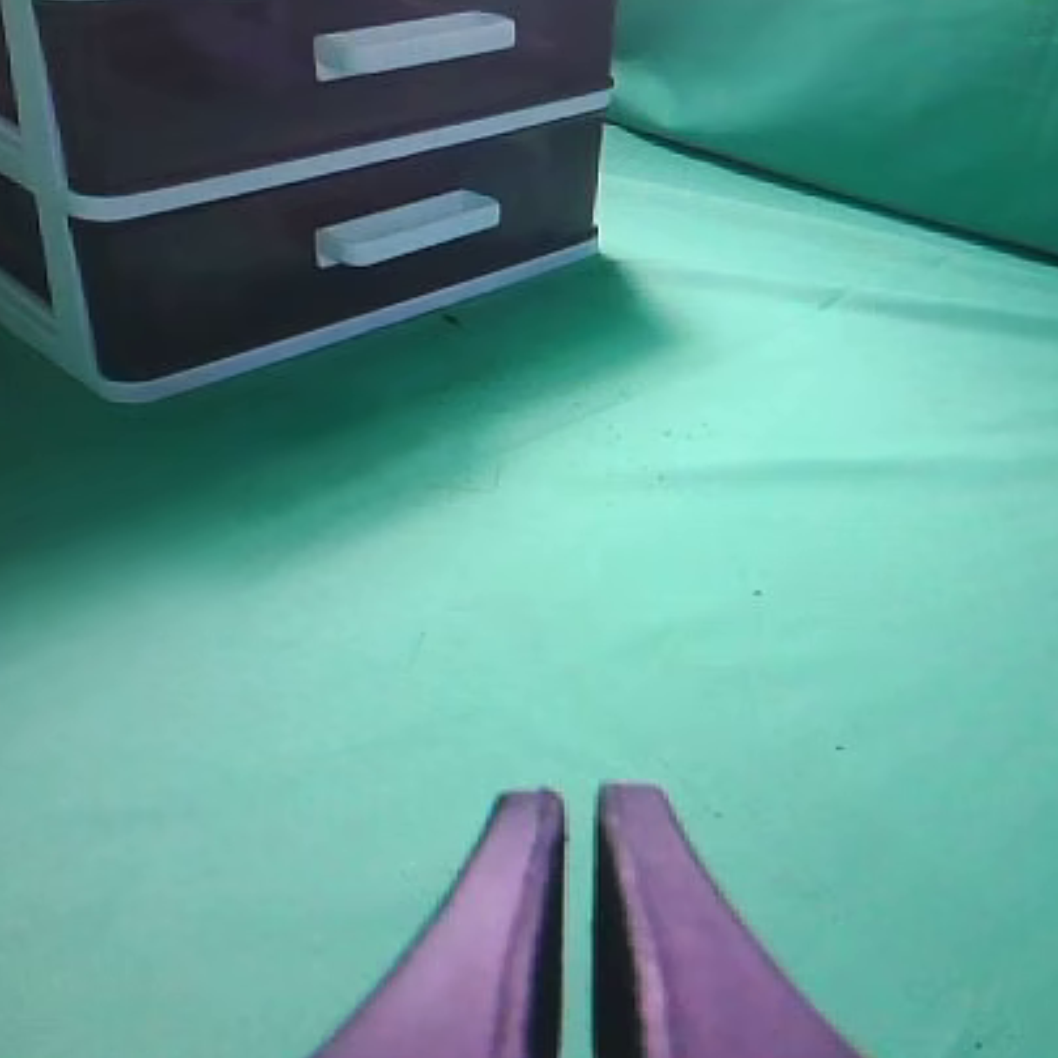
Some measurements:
Q1. How wide is the drawer at pixel x=189, y=288, for grasping purposes? Tell me briefly.
A1. The drawer at pixel x=189, y=288: about 75 mm.

